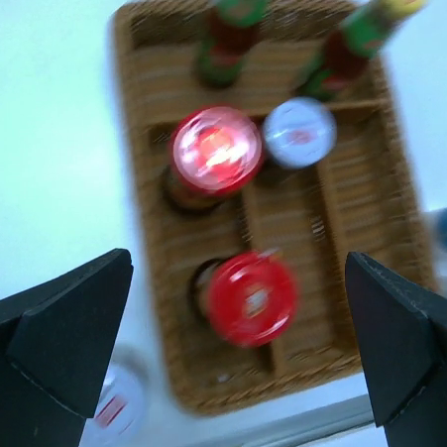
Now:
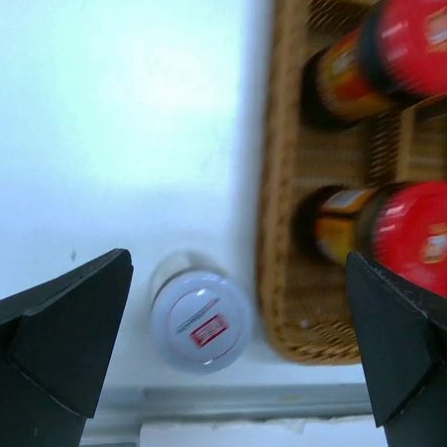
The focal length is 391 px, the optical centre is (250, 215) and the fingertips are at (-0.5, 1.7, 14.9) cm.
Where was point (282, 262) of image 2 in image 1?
[175, 336]
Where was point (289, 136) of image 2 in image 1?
[154, 236]
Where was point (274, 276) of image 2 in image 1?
[165, 350]
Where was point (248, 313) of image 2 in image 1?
[140, 392]
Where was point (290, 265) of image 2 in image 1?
[187, 336]
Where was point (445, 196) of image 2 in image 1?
[253, 263]
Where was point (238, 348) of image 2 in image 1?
[137, 420]
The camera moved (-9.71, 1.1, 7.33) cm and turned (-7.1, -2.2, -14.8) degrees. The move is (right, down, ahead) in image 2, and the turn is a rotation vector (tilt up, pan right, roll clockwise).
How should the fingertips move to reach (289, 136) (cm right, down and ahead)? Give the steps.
Match in image 1: (154, 236)
Lens distortion: small
With the camera's turn undone = (154, 236) rotated by (7.1, 2.2, 14.8) degrees = (173, 165)
Shift in x = 173 - 289 = -116 px
Pixels from centre = 173 - 250 = -77 px
Depth = (focal length * move right - pixels from centre * move ahead) / shift = (391 * (-9.71) - (-77) * 7.33) / (-116) = (-3796.61 - (-564.41)) / (-116) = -3232.2 / (-116) = 27.9 cm
Right of the camera = (x - centre x) * depth / focal length = (289 - 250) * 27.9 / 391 = 2.8 cm
Down from the camera = (y - centre y) * depth / focal length = (136 - 215) * 27.9 / 391 = -5.6 cm
From the fingertips = (right, down, depth) - fingertips = (2.8, -5.6, 27.9) - (-0.5, 1.7, 14.9) = (3.3, -7.3, 13.0) cm
Between the fingers? no
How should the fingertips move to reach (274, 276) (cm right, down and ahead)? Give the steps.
Match in image 1: (165, 350)
Lens distortion: small
With the camera's turn undone = (165, 350) rotated by (7.1, 2.2, 14.8) degrees = (159, 274)
Shift in x = 159 - 274 = -115 px
Pixels from centre = 159 - 250 = -91 px
Depth = (focal length * move right - pixels from centre * move ahead) / shift = (391 * (-9.71) - (-91) * 7.33) / (-115) = (-3796.61 - (-667.03)) / (-115) = -3129.58 / (-115) = 27.2 cm
Right of the camera = (x - centre x) * depth / focal length = (274 - 250) * 27.2 / 391 = 1.7 cm
Down from the camera = (y - centre y) * depth / focal length = (276 - 215) * 27.2 / 391 = 4.2 cm
From the fingertips = (right, down, depth) - fingertips = (1.7, 4.2, 27.2) - (-0.5, 1.7, 14.9) = (2.2, 2.5, 12.3) cm
Between the fingers? no
